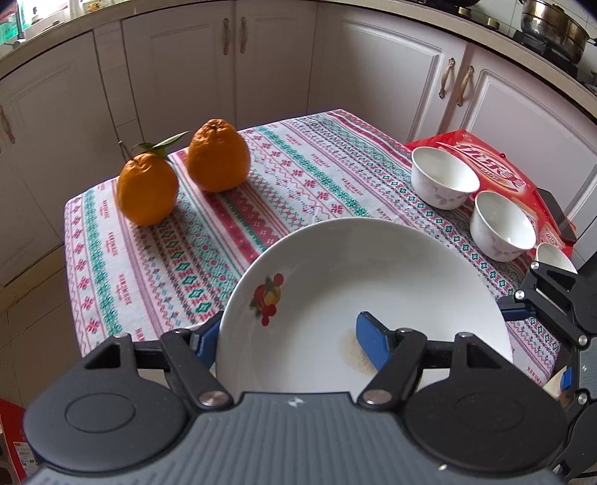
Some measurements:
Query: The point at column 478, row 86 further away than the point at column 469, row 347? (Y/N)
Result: Y
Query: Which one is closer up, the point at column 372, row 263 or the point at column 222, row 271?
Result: That's the point at column 372, row 263.
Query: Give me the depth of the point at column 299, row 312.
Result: About 6 inches.
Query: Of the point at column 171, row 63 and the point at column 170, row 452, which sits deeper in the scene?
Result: Farther: the point at column 171, row 63
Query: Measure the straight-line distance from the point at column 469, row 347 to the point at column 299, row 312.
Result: About 4 inches.
